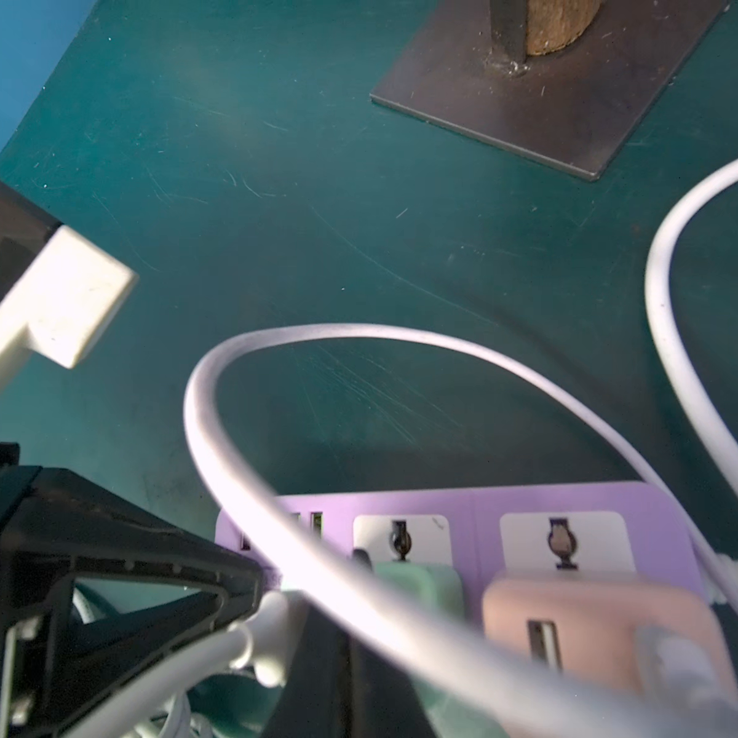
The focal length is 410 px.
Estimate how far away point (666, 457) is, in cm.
14.6
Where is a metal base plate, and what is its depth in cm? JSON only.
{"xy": [559, 114], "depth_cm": 20.3}
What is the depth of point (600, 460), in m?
0.153
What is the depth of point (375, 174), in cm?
24.2
